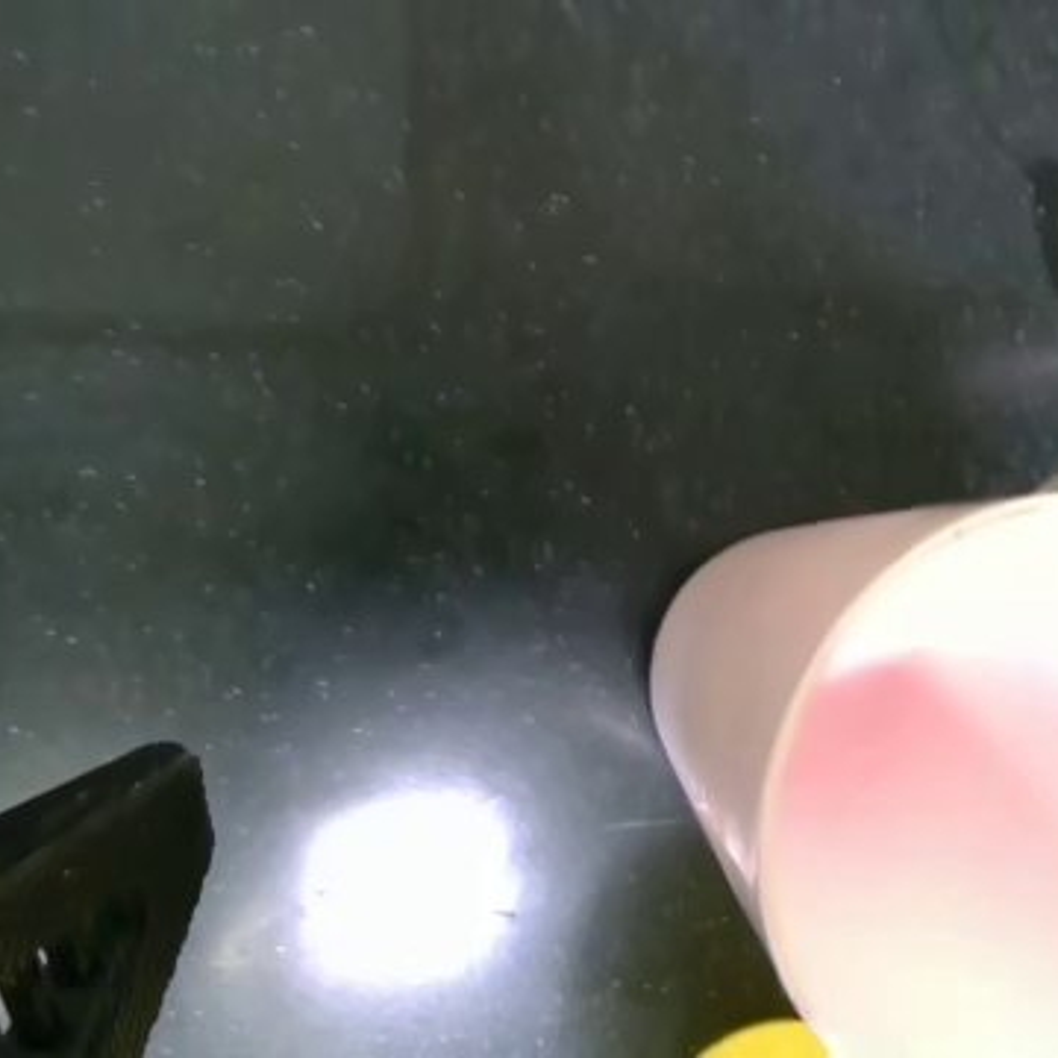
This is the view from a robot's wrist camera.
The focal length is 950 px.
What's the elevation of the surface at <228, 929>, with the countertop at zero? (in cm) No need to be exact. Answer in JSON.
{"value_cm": 0}
